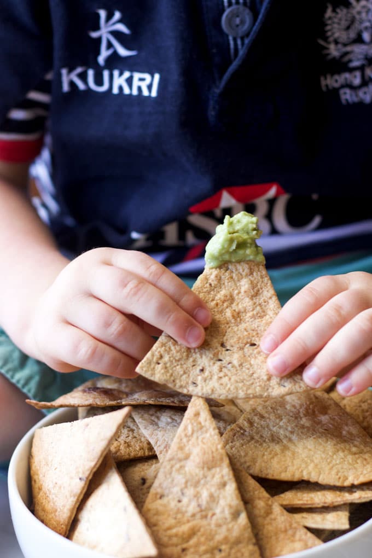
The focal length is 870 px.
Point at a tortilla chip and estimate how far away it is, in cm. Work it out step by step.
Position in the image: (116, 394)
Edges: (25, 399), (220, 402)
Size in the image = √((220 - 25)² + (402 - 399)²) = 195 px
Actual size ≈ 8.9 cm
Distance = focal length · actual size / size in the image = 870 · 8.9 / 195 = 39.7 cm
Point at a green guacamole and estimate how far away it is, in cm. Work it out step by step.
Position in the image: (234, 241)
Edges: (205, 262), (257, 219)
Size in the image = √((257 - 205)² + (262 - 219)²) = 67 px
Actual size ≈ 3.0 cm
Distance = focal length · actual size / size in the image = 870 · 3.0 / 67 = 39.0 cm
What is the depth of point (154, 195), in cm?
54.4
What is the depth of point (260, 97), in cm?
50.3
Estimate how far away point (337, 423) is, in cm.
38.4
